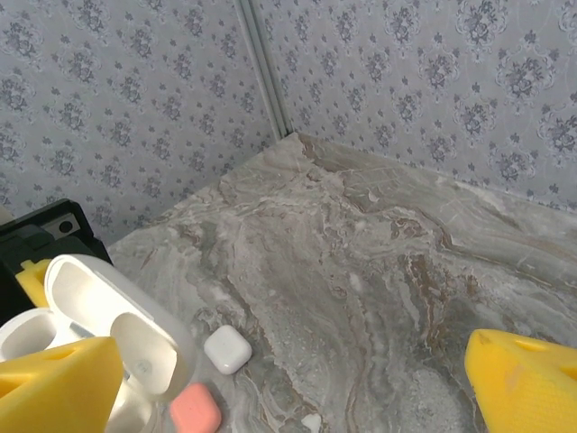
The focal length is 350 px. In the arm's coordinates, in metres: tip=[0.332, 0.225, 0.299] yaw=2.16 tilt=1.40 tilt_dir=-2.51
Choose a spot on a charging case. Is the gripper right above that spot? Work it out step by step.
Charging case: at (93, 301)
Spot straight below the gripper: below the picture
Offset right in the picture ≈ -0.062 m
Offset up in the picture ≈ 0.019 m
Picture right, in the arm's axes = (cos(yaw), sin(yaw)) = (cos(2.16), sin(2.16)) = (-0.556, 0.831)
Picture up, in the arm's axes = (-sin(yaw), cos(yaw)) = (-0.831, -0.556)
Move = offset right × picture right + offset up × picture up = -0.062 × (-0.556, 0.831) + 0.019 × (-0.831, -0.556) = (0.019, -0.062) m
Target = tip + move = (0.332, 0.225) + (0.019, -0.062) = (0.351, 0.163) m
Length of the move = √(0.019² + (-0.062)²) = 0.065 m
Lined up (within 0.02 m)? 0.065 ≥ 0.02, so no
